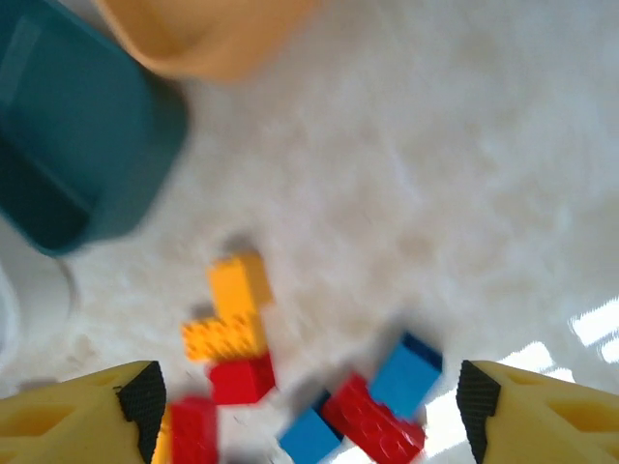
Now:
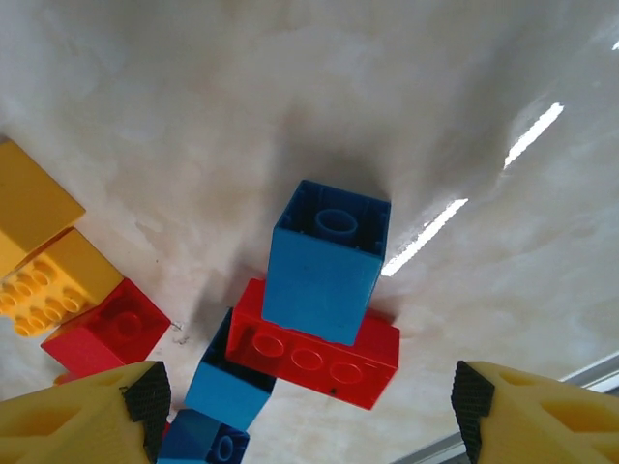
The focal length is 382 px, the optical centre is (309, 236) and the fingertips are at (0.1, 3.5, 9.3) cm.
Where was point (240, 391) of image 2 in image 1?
[323, 435]
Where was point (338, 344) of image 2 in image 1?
[394, 424]
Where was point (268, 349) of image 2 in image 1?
[350, 414]
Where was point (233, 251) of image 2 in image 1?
[347, 354]
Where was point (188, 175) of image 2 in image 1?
[345, 305]
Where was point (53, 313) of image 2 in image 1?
[224, 349]
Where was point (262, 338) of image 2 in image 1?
[350, 406]
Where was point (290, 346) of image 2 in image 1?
[364, 416]
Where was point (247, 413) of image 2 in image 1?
[318, 454]
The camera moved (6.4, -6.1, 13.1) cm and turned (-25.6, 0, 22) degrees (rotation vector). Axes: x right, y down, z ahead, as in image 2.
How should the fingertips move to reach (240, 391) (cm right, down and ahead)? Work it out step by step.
Match in image 1: (323, 435)
Lens distortion: small
With the camera's turn undone = (323, 435) rotated by (25.6, 0, -22) degrees = (357, 235)
Disparity in y = 235 - 391 = -156 px
Pixels from centre = 235 - 236 = -1 px
Depth = (focal length * move down - pixels from centre * move ahead) / disparity = (382 * (-6.1) - (-1) * 13.1) / (-156) = (-2330.2 - (-13.1)) / (-156) = -2317.1 / (-156) = 14.9 cm
Right of the camera = (x - centre x) * depth / focal length = (240 - 309) * 14.9 / 382 = -2.7 cm
Down from the camera = (y - centre y) * depth / focal length = (391 - 236) * 14.9 / 382 = 6.0 cm
From the fingertips = (right, down, depth) - fingertips = (-2.7, 6.0, 14.9) - (0.1, 3.5, 9.3) = (-2.8, 2.5, 5.6) cm
Between the fingers? no
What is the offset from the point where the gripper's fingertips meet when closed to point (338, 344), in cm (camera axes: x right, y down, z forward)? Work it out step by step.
Match in image 1: (394, 424)
Lens distortion: small
With the camera's turn undone = (394, 424) rotated by (25.6, 0, -22) degrees = (414, 204)
Disparity in y = 204 - 344 = -140 px
Pixels from centre = 204 - 236 = -32 px
Depth = (focal length * move down - pixels from centre * move ahead) / disparity = (382 * (-6.1) - (-32) * 13.1) / (-140) = (-2330.2 - (-419.2)) / (-140) = -1911 / (-140) = 13.7 cm
Right of the camera = (x - centre x) * depth / focal length = (338 - 309) * 13.7 / 382 = 1.0 cm
Down from the camera = (y - centre y) * depth / focal length = (344 - 236) * 13.7 / 382 = 3.9 cm
From the fingertips = (right, down, depth) - fingertips = (1.0, 3.9, 13.7) - (0.1, 3.5, 9.3) = (0.9, 0.4, 4.4) cm
Between the fingers? no
